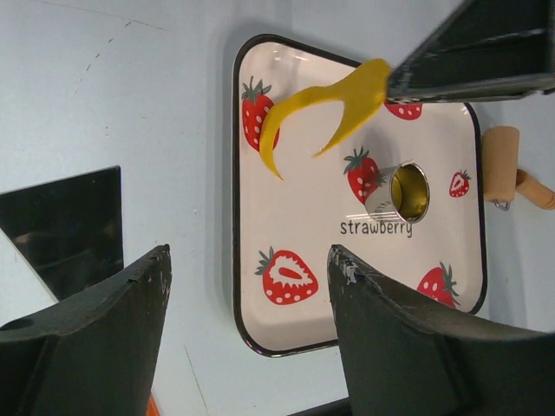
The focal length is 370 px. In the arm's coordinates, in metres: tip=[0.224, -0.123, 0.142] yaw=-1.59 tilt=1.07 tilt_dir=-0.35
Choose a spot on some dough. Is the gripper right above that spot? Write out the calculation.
Dough: at (316, 95)
Where the gripper would land: (153, 253)
Offset right in the picture ≈ 0.106 m
Offset up in the picture ≈ 0.119 m
Picture right, in the arm's axes = (cos(yaw), sin(yaw)) = (cos(-1.59), sin(-1.59)) = (-0.019, -1.000)
Picture up, in the arm's axes = (-sin(yaw), cos(yaw)) = (1.000, -0.019)
Move = offset right × picture right + offset up × picture up = 0.106 × (-0.019, -1.000) + 0.119 × (1.000, -0.019) = (0.117, -0.108) m
Goal = tip + move = (0.224, -0.123) + (0.117, -0.108) = (0.341, -0.231) m
Distance to move = √(0.117² + (-0.108)²) = 0.159 m
Lined up (within 0.02 m)? 0.159 ≥ 0.02, so no
